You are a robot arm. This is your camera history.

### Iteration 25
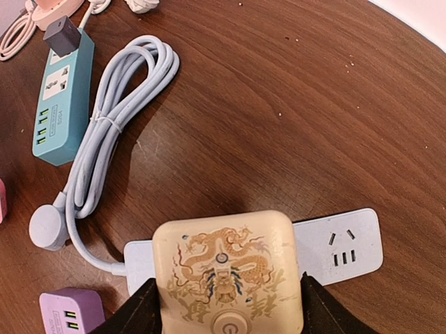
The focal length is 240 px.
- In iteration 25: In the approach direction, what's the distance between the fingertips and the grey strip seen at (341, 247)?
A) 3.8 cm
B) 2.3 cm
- A) 3.8 cm

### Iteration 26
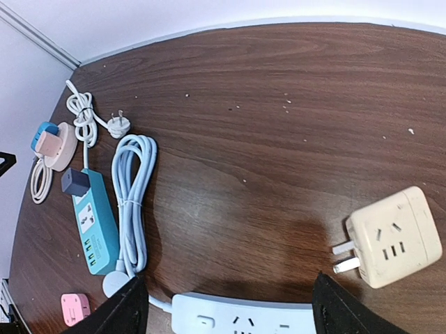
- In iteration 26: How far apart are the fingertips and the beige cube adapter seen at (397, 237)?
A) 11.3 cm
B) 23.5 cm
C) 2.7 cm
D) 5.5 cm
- A) 11.3 cm
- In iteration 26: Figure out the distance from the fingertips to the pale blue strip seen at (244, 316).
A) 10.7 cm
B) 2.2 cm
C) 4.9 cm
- A) 10.7 cm
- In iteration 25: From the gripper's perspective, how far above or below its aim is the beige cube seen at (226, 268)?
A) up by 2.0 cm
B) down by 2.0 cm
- A) up by 2.0 cm
